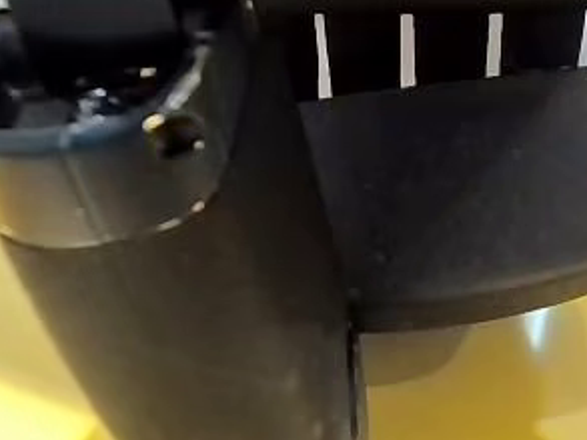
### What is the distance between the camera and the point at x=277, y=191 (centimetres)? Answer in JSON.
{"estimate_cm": 7.0}

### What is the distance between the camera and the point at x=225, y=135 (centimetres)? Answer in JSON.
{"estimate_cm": 6.3}

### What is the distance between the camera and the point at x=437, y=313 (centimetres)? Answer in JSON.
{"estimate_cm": 9.0}

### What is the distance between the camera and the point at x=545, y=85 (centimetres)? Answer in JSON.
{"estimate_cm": 8.7}

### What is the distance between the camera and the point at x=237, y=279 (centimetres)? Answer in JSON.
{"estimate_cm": 7.0}

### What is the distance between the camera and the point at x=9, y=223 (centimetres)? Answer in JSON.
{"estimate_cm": 6.7}

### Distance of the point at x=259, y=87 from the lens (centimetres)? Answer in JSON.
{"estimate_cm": 6.6}

